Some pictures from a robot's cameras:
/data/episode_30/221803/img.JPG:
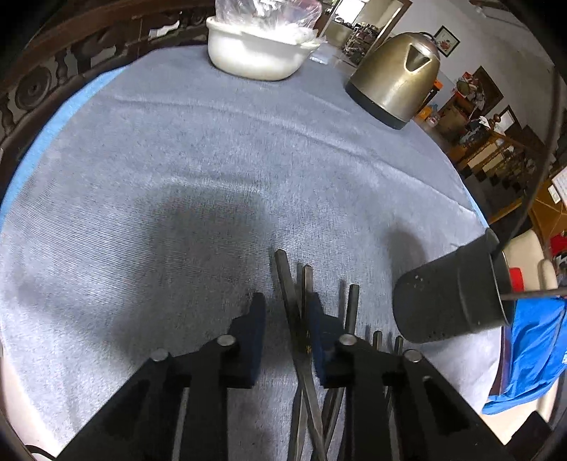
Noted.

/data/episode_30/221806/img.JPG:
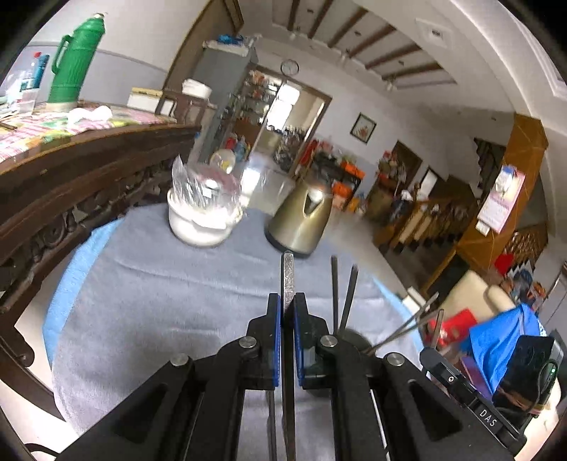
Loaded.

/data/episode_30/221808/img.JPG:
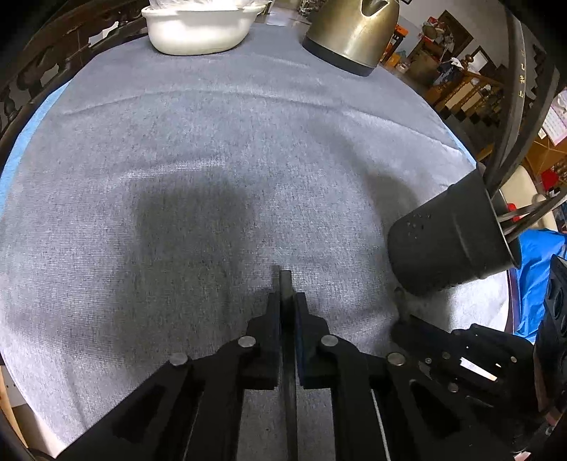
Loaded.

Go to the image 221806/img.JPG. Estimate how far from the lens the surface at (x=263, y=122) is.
157.0 inches
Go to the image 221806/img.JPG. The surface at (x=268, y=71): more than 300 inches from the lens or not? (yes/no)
No
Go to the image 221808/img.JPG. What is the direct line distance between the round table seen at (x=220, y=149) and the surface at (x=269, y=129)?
2.0 inches
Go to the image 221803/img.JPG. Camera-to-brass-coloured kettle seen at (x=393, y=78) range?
10.5 inches
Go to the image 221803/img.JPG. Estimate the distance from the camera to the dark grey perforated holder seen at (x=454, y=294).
4.5 inches
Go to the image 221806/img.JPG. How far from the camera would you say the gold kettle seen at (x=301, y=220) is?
22.5 inches
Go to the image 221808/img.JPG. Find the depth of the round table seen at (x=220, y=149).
6.0 inches
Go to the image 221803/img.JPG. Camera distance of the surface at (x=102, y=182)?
4.8 inches
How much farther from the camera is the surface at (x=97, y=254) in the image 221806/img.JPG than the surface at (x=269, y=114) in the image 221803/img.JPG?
3.0 inches
